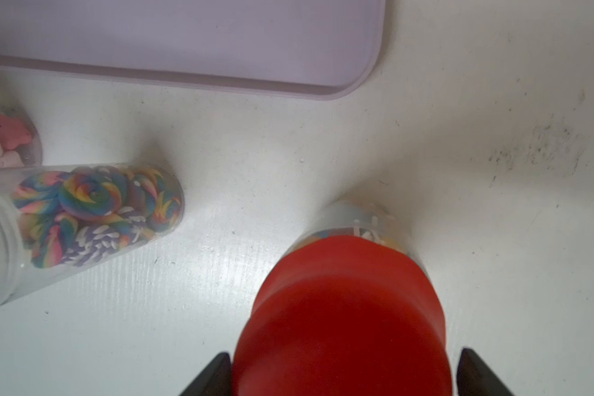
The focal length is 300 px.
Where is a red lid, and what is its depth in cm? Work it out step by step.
Location: (341, 371)
Endpoints: (235, 354), (445, 354)
Size in pixels = 445 − 235 = 210 px
True size ≈ 6.2 cm
Depth = focal length × true size ÷ size in pixels = 300 × 6.2 ÷ 210 = 8.9 cm
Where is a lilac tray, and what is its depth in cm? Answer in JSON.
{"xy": [257, 12], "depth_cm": 19.7}
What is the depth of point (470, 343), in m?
0.217
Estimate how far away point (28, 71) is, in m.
0.207
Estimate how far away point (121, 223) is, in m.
0.173
